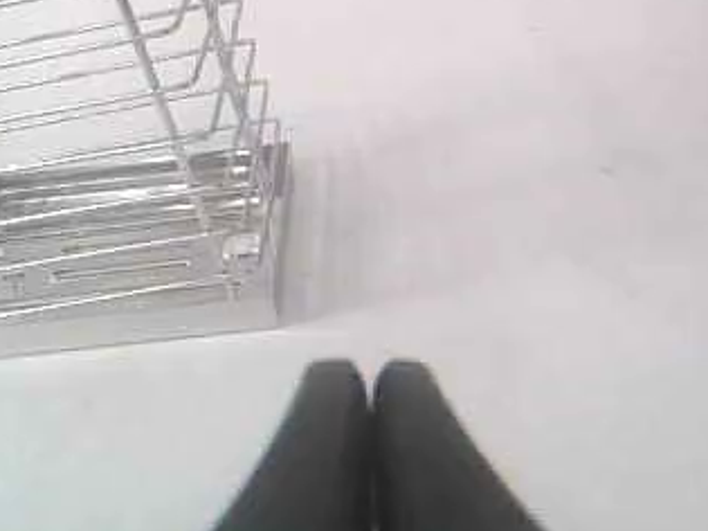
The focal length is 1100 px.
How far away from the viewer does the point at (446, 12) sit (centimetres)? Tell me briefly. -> Seen from the camera, the point at (446, 12) lies at a depth of 55.6 centimetres.
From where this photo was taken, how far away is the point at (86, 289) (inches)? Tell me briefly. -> The distance from the camera to the point at (86, 289) is 16.1 inches.
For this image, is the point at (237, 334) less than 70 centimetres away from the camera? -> yes
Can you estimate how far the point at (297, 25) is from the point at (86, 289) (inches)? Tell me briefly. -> Measured point to point, the point at (86, 289) and the point at (297, 25) are 8.7 inches apart.
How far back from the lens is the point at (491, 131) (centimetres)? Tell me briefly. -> The distance from the camera to the point at (491, 131) is 46.4 centimetres.
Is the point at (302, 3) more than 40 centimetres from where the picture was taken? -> yes
